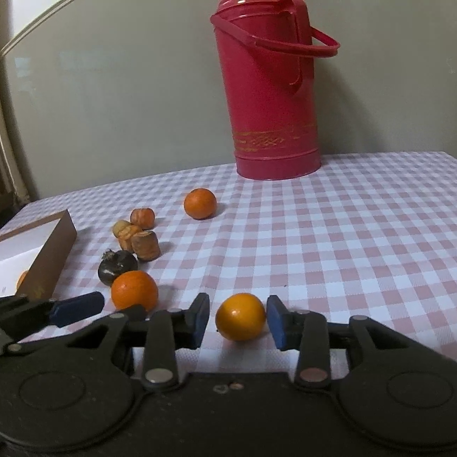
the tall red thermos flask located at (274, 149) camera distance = 15.1 inches.
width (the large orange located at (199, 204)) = 1.6 inches.
